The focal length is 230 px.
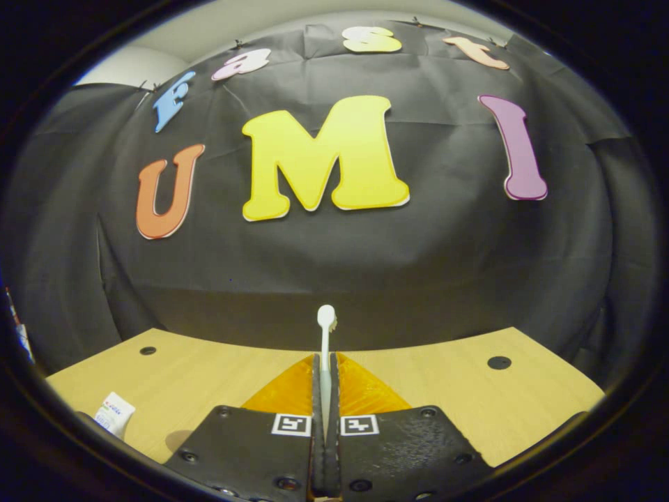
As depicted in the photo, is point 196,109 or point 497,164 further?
point 196,109

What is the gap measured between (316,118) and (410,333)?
0.602 metres

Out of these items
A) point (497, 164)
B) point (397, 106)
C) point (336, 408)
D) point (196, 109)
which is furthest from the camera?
point (196, 109)

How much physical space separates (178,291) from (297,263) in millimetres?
343

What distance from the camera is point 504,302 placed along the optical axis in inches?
15.72

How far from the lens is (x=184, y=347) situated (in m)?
0.440

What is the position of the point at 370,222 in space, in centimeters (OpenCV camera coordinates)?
(7.0, -6.3, 42.9)

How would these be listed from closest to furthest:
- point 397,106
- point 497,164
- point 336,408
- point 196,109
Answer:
point 336,408
point 497,164
point 397,106
point 196,109

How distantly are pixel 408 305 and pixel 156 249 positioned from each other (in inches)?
26.46

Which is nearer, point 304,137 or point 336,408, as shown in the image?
point 336,408

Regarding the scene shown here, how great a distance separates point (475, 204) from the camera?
378mm

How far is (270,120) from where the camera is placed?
0.459 metres

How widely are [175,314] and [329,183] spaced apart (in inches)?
22.55

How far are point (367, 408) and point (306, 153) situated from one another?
19.60 inches

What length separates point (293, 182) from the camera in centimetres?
45.1

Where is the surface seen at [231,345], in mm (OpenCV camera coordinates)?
(-265, 276, 483)

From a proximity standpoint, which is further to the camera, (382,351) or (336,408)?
(382,351)

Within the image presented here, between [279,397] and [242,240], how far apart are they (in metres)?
0.432

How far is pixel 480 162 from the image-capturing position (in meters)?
0.362

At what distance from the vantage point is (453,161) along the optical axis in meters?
0.382

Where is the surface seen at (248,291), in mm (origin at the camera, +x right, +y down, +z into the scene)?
(-190, 101, 457)

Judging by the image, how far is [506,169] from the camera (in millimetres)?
339

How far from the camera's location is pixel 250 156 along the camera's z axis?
46.8 cm
